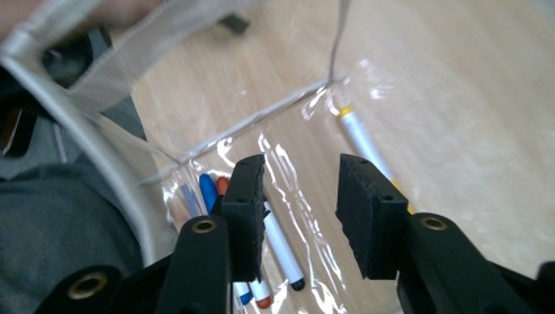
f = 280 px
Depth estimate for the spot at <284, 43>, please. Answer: 13.5in.
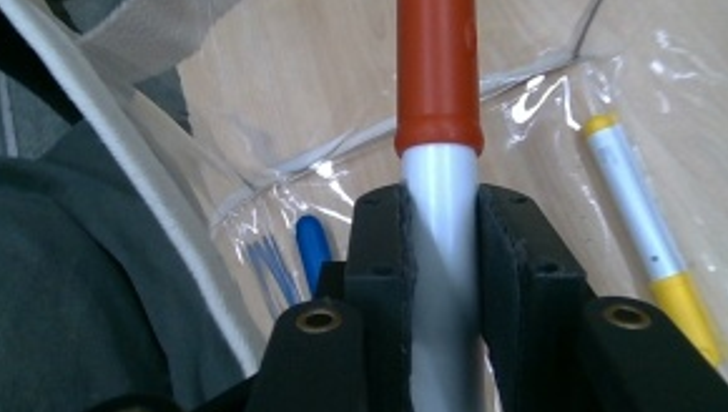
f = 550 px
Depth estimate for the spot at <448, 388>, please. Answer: 3.7in.
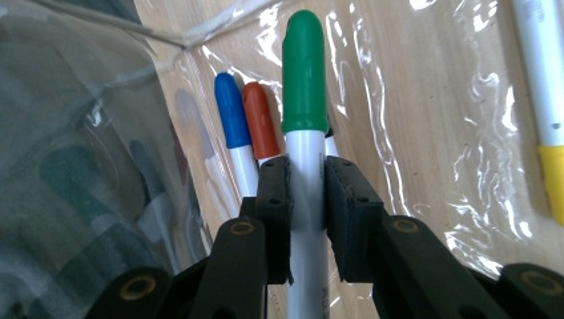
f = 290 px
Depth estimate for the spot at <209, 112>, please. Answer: 7.6in.
